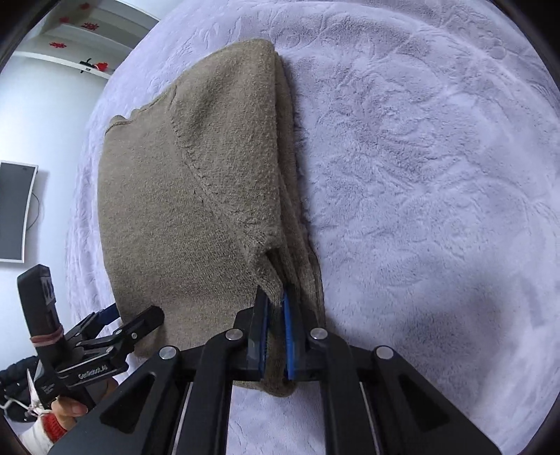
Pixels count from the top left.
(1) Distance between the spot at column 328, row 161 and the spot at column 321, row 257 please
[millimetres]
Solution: 58 millimetres
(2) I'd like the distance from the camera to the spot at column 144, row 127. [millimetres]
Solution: 179 millimetres
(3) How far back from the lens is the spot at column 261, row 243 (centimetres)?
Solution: 11.2 centimetres
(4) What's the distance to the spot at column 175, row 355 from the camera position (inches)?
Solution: 2.6 inches
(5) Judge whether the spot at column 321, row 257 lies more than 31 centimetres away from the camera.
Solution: no
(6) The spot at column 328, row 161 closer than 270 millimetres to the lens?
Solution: yes
